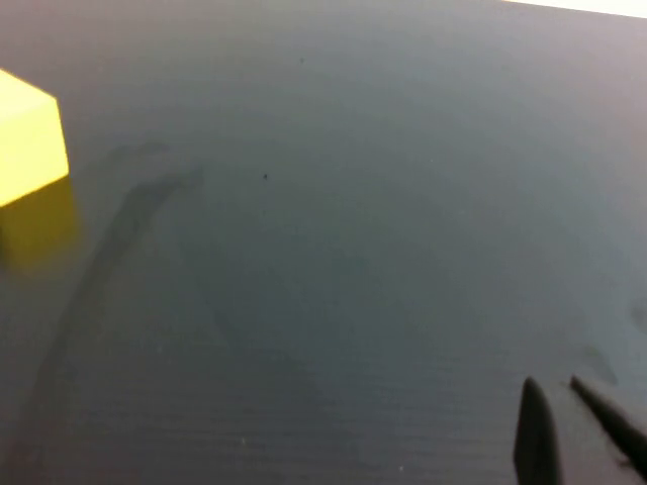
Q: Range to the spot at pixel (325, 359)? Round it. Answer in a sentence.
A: Along the camera's viewing axis, the spot at pixel (325, 359) is 0.19 m out.
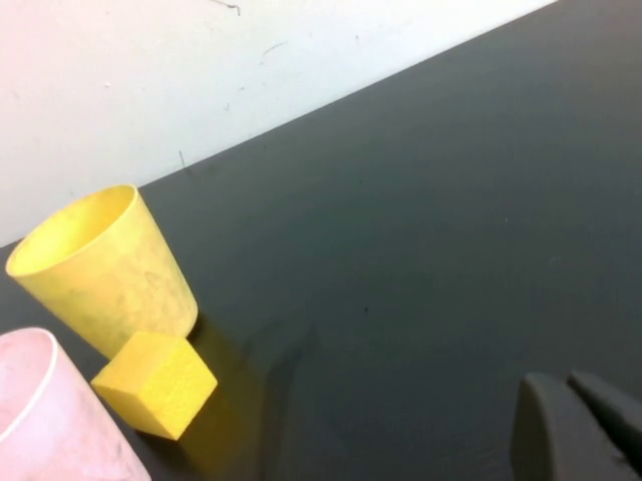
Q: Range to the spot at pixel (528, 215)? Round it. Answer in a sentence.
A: Along the camera's viewing axis, the spot at pixel (528, 215) is 0.29 m out.
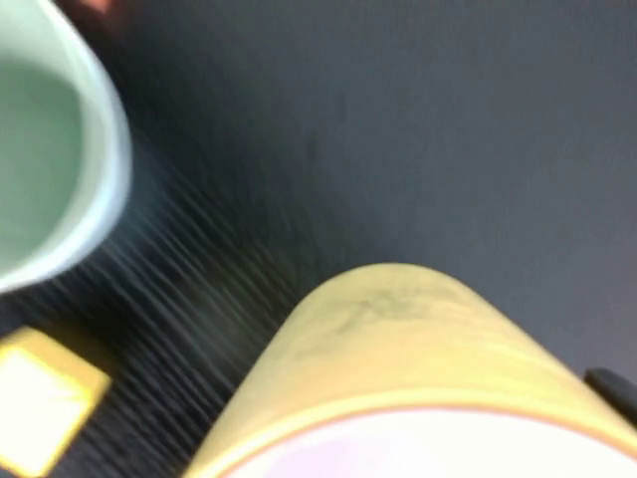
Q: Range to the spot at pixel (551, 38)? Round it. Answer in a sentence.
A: Along the camera's viewing axis, the spot at pixel (551, 38) is 0.29 m out.
